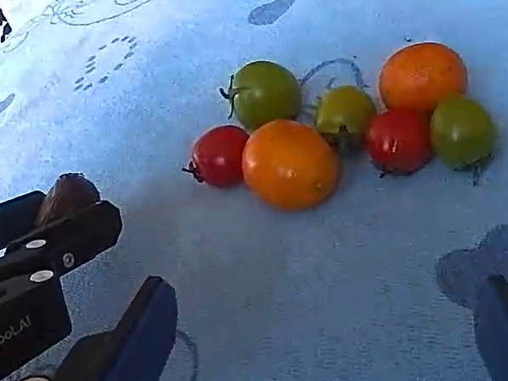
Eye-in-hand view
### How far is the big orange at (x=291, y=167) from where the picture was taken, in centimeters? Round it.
21 centimeters, roughly.

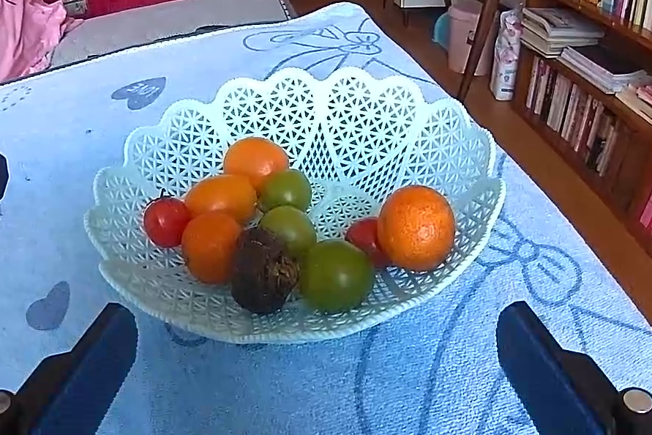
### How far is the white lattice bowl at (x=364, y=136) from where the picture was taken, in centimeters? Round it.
30 centimeters, roughly.

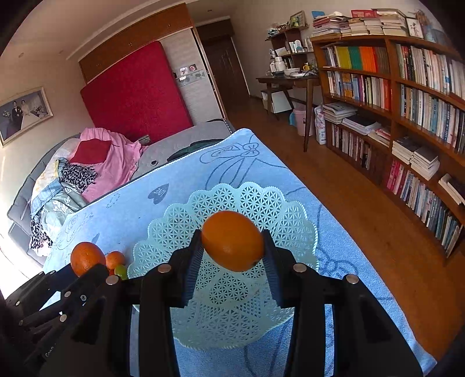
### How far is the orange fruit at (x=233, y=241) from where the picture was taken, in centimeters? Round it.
10 centimeters, roughly.

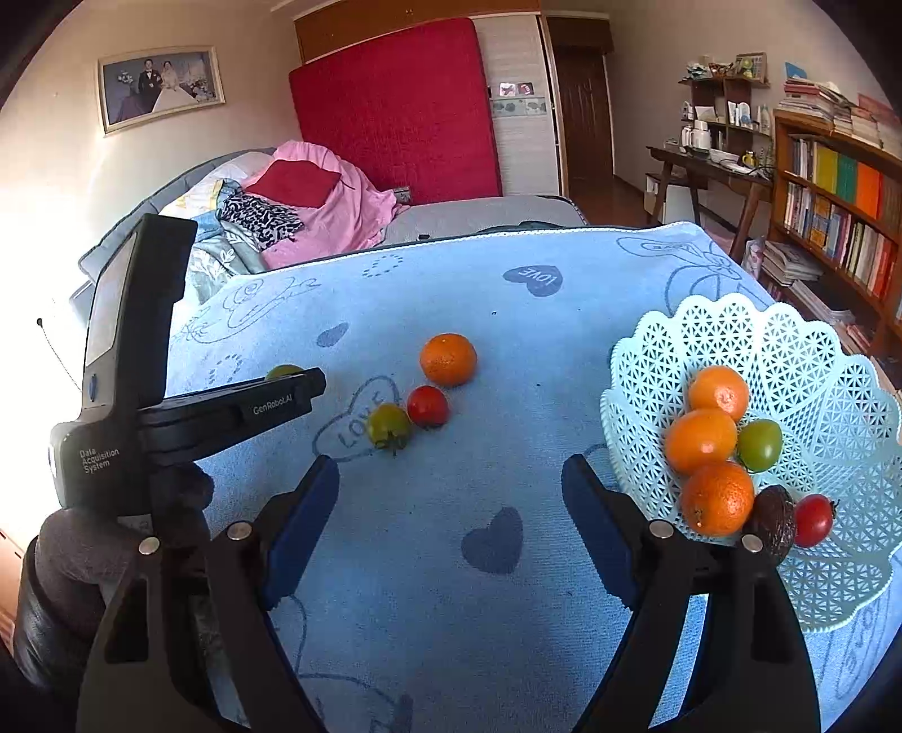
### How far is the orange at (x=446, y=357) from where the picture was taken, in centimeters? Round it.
24 centimeters, roughly.

